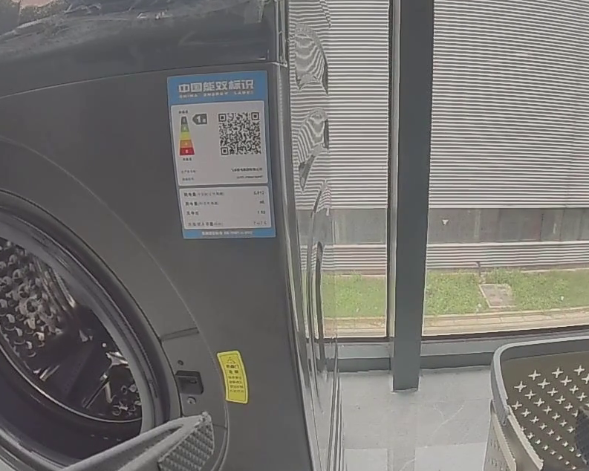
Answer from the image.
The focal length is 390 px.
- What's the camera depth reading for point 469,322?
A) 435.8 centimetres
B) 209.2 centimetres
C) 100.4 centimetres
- C) 100.4 centimetres
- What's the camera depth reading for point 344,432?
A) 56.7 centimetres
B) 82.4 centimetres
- B) 82.4 centimetres
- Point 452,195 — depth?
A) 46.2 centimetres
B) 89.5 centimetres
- B) 89.5 centimetres
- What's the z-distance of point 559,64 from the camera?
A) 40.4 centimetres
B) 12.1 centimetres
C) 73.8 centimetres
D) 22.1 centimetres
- C) 73.8 centimetres
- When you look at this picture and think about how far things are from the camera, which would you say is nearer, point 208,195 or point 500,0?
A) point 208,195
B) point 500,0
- A) point 208,195
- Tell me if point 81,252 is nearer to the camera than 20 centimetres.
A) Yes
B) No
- B) No
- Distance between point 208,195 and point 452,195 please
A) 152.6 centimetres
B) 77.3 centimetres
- B) 77.3 centimetres
